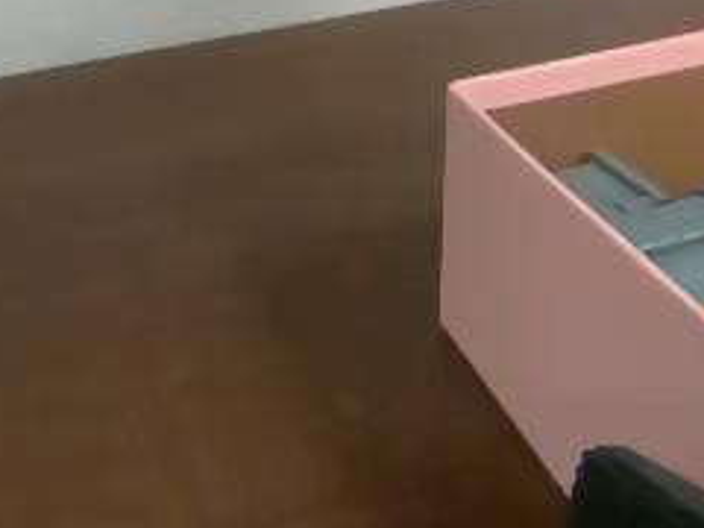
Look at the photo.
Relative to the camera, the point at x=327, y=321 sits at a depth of 15 in.
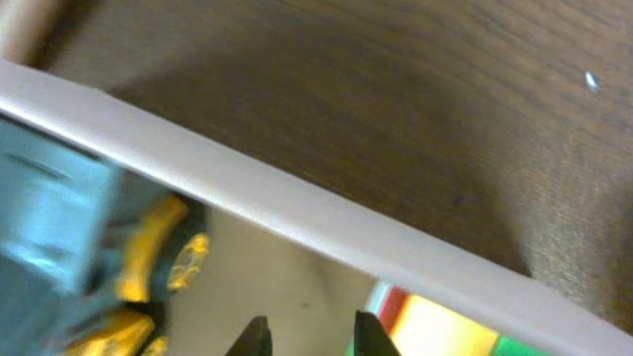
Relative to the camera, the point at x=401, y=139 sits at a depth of 6 in.
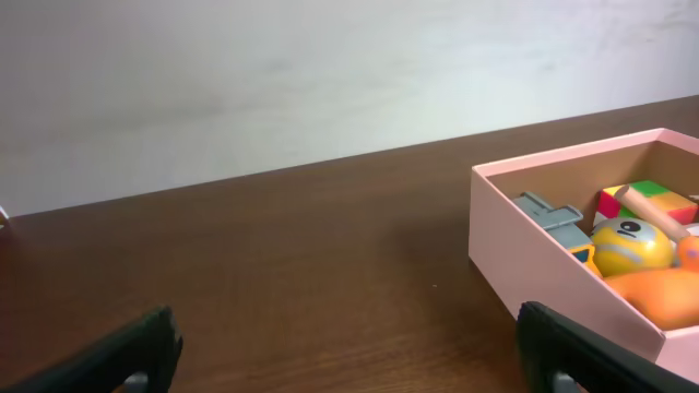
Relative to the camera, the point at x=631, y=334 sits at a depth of 7 in.
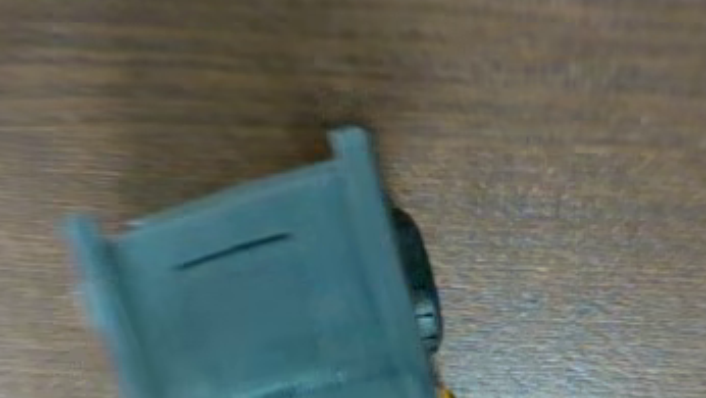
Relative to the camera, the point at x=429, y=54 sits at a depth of 6 in.
